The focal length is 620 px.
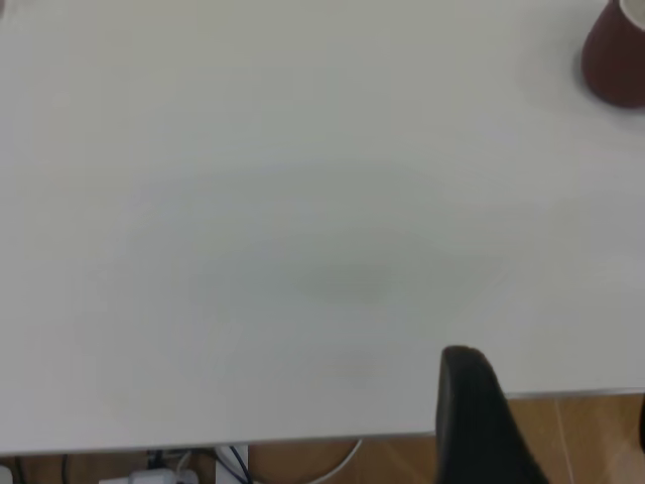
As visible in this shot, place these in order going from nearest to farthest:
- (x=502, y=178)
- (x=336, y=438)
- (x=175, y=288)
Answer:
(x=336, y=438) → (x=175, y=288) → (x=502, y=178)

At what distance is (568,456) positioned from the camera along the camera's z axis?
4.048 feet

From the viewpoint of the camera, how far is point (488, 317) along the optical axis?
0.468 meters

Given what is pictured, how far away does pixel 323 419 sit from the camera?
1.448 ft

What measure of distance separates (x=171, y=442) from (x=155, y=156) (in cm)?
24.1

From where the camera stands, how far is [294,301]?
47.8 cm

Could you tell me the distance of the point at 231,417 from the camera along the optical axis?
444 mm

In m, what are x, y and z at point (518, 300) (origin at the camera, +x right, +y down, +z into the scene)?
(0.144, 0.039, 0.473)

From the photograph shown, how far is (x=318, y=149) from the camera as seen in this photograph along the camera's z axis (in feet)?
1.759

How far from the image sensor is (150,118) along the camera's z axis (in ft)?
1.818

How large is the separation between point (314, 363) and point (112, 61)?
13.66 inches

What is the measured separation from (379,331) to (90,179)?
277 mm

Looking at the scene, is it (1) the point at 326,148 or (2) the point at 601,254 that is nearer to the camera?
(2) the point at 601,254

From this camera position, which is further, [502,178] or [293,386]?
[502,178]

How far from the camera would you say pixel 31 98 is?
567 mm

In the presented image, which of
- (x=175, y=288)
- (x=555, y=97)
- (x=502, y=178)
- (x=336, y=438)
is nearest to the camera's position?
(x=336, y=438)

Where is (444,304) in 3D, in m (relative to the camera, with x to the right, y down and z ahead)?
(0.089, 0.042, 0.473)

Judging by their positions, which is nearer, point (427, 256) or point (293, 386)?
point (293, 386)

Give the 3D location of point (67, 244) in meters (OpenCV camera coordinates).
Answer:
(-0.213, -0.004, 0.505)

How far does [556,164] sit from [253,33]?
30.4 cm

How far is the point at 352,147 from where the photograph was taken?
1.758 feet

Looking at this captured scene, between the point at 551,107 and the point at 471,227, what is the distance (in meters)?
0.143

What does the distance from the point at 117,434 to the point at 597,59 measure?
18.89 inches
